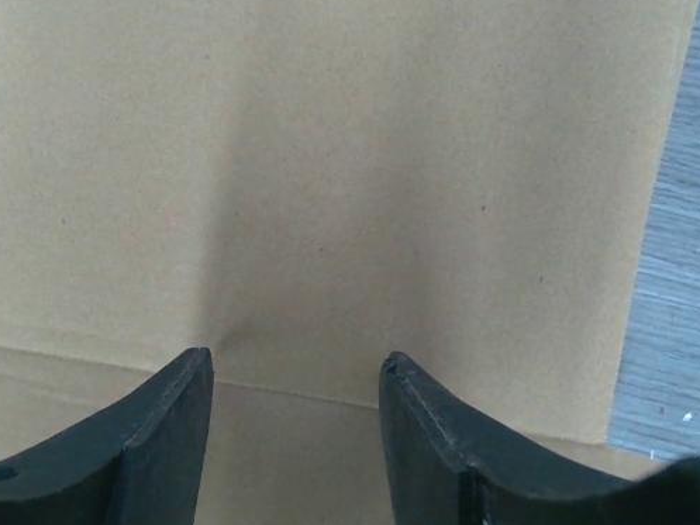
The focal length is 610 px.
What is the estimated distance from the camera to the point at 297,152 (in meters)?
0.161

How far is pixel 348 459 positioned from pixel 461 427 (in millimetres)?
68

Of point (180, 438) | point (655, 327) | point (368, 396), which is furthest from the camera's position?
point (655, 327)

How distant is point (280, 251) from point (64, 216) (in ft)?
0.202

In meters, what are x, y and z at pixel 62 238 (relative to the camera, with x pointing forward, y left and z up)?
(0.164, 0.080, 0.007)

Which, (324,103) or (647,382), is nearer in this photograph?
(324,103)

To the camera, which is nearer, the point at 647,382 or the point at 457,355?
the point at 457,355

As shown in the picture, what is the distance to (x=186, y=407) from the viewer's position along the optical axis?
0.376 feet

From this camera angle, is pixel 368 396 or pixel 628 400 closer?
pixel 368 396

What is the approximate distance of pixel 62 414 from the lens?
165 mm

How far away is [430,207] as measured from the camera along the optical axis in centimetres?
16.0

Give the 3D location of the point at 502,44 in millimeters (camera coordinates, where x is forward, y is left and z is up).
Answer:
(159, -38, 55)

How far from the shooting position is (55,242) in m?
0.164

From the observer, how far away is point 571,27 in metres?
0.158

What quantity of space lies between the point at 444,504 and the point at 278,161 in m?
0.104

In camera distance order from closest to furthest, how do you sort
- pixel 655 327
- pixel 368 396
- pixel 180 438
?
pixel 180 438 → pixel 368 396 → pixel 655 327

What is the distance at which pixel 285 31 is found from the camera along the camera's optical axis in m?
0.160

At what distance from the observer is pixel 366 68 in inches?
6.29

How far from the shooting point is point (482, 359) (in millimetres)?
158

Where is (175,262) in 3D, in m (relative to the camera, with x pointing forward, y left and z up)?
(0.163, 0.048, 0.000)

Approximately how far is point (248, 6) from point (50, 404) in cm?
12.2

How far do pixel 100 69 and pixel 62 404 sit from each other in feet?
0.307

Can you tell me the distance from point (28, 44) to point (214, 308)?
0.089 metres
